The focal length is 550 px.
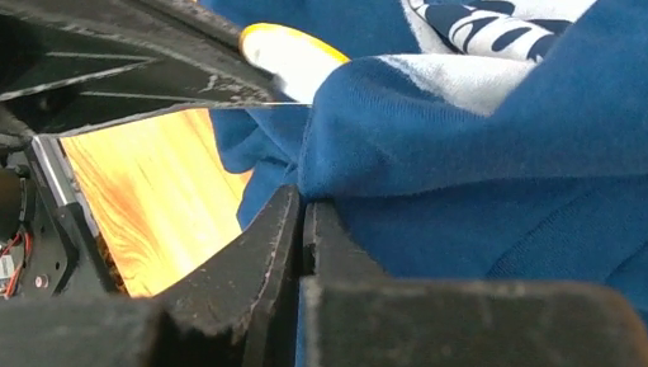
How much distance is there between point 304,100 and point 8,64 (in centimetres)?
8.5

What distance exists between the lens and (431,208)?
6.24 inches

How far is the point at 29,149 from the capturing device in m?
0.47

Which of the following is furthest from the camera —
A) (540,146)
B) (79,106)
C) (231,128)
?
(231,128)

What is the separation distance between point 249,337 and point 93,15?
104 mm

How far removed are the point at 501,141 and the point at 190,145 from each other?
254 millimetres

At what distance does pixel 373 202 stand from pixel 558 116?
50 millimetres

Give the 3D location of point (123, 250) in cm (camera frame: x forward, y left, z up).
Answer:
(38.0, 13.8, -4.5)

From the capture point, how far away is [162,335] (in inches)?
1.60

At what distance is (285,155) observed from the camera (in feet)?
0.89

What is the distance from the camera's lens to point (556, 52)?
12.5 cm

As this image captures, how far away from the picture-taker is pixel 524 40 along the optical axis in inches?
6.09

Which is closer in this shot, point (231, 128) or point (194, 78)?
point (194, 78)

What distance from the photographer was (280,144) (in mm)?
270

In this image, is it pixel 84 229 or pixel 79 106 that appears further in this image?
pixel 84 229

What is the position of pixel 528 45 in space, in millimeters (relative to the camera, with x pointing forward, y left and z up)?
(152, -58, 40)

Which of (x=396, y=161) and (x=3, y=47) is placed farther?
(x=3, y=47)

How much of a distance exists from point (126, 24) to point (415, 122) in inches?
3.08

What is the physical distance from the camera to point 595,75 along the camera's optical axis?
0.12 meters

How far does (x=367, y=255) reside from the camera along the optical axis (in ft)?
0.32

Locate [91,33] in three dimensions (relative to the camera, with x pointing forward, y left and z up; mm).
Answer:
(135, 59, 38)

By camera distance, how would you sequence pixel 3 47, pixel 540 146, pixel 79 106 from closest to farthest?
pixel 540 146
pixel 3 47
pixel 79 106

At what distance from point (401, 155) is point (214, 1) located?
17.8 cm
